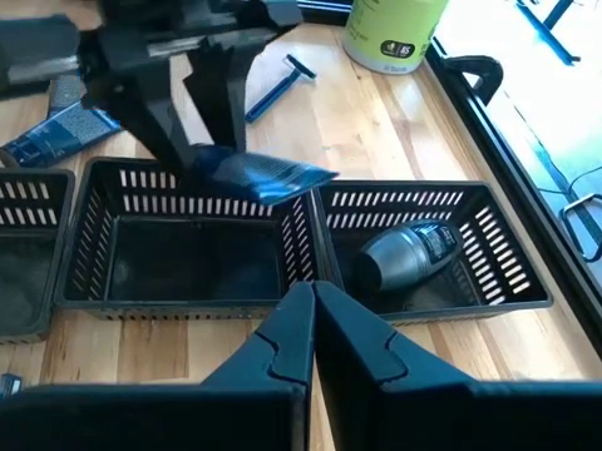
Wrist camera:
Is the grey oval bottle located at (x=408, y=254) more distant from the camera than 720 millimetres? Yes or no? no
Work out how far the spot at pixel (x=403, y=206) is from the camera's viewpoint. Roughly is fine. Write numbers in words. three hundred thirty-five millimetres
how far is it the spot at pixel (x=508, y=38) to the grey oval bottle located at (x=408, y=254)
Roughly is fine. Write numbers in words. two thousand nine hundred seventy millimetres
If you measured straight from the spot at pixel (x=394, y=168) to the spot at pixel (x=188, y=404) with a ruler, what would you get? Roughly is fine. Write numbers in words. three hundred ninety-four millimetres
